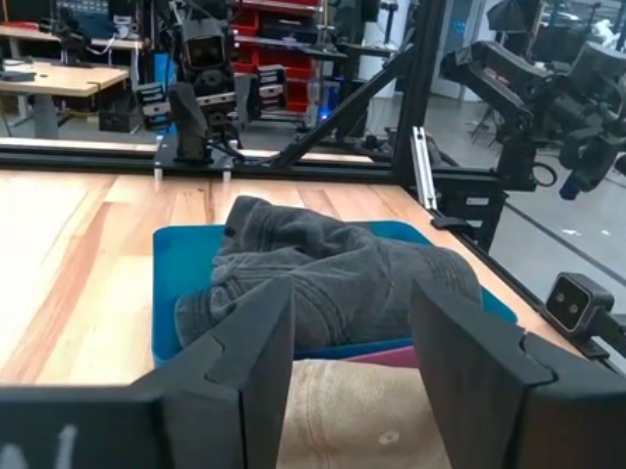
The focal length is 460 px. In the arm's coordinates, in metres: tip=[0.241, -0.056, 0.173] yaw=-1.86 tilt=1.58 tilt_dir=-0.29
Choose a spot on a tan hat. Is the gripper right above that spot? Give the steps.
Tan hat: pixel (352, 420)
Spot straight below the gripper: below the image
Gap right in the image ≈ 0.020 m
Gap up in the image ≈ 0.067 m
Image right, in the arm's axes = (cos(yaw), sin(yaw)) = (cos(-1.86), sin(-1.86)) = (-0.285, -0.958)
Image up, in the arm's axes = (-sin(yaw), cos(yaw)) = (0.958, -0.285)
Move = gap right × image right + gap up × image up = 0.020 × (-0.285, -0.958) + 0.067 × (0.958, -0.285) = (0.058, -0.038) m
Goal = tip + move = (0.241, -0.056) + (0.058, -0.038) = (0.299, -0.094) m
Length of the move = √(0.058² + (-0.038)²) = 0.069 m
Lined up (within 0.02 m)? 0.069 ≥ 0.02, so no
